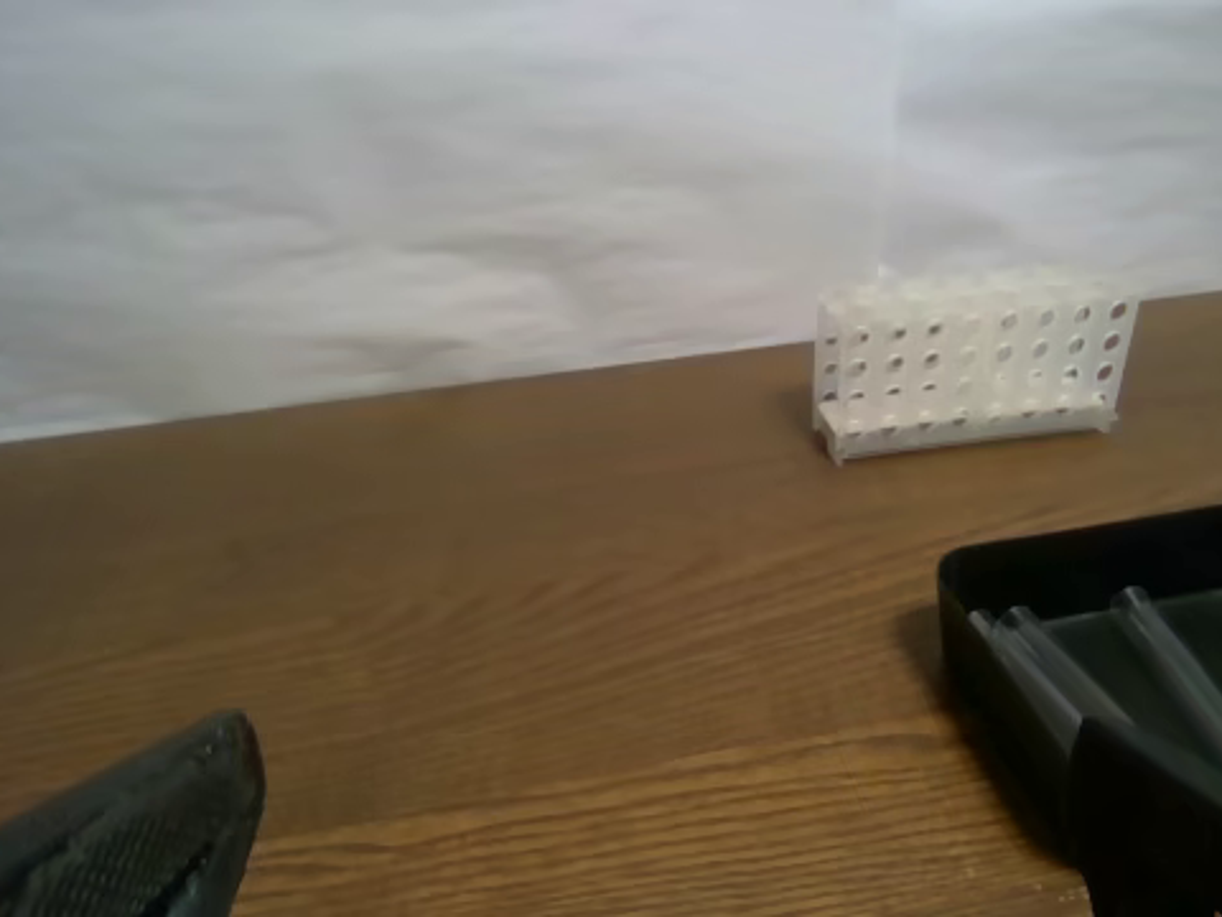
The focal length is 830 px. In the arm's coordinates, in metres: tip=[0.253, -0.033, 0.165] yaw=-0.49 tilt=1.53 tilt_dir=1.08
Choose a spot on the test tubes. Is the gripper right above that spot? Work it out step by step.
Test tubes: at (1185, 668)
Going straight down, the gripper lands: below the picture
Offset right in the picture ≈ 0.199 m
Offset up in the picture ≈ 0.188 m
Picture right, in the arm's axes = (cos(yaw), sin(yaw)) = (cos(-0.49), sin(-0.49)) = (0.882, -0.471)
Picture up, in the arm's axes = (-sin(yaw), cos(yaw)) = (0.471, 0.882)
Move = offset right × picture right + offset up × picture up = 0.199 × (0.882, -0.471) + 0.188 × (0.471, 0.882) = (0.264, 0.072) m
Target = tip + move = (0.253, -0.033) + (0.264, 0.072) = (0.517, 0.039) m
Distance to move = √(0.264² + 0.072²) = 0.274 m
Lined up (within 0.02 m)? 0.274 ≥ 0.02, so no
